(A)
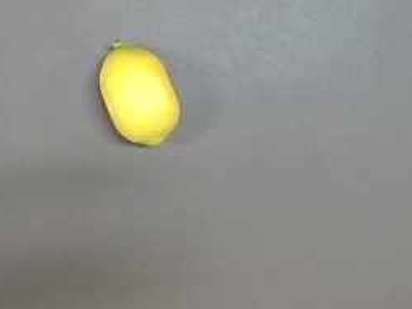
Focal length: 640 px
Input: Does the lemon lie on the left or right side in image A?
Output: left
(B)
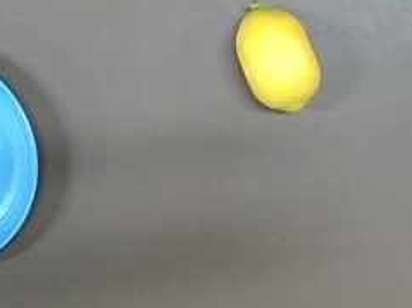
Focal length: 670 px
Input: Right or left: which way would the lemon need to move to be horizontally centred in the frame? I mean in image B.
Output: left
